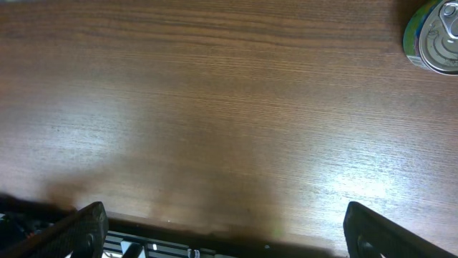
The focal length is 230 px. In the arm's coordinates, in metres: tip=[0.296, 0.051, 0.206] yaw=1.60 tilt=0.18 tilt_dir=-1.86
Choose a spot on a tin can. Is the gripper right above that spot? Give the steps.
Tin can: pixel (430, 43)
Spot straight below the gripper: (257, 94)
Offset right in the picture ≈ 0.159 m
Offset up in the picture ≈ 0.062 m
Picture right, in the arm's axes = (cos(yaw), sin(yaw)) = (cos(1.60), sin(1.60)) = (-0.029, 1.000)
Picture up, in the arm's axes = (-sin(yaw), cos(yaw)) = (-1.000, -0.029)
Move = offset right × picture right + offset up × picture up = 0.159 × (-0.029, 1.000) + 0.062 × (-1.000, -0.029) = (-0.067, 0.157) m
Goal = tip + move = (0.296, 0.051) + (-0.067, 0.157) = (0.229, 0.208) m
Length of the move = √((-0.067)² + 0.157²) = 0.171 m
Lined up (within 0.02 m)? 0.171 ≥ 0.02, so no
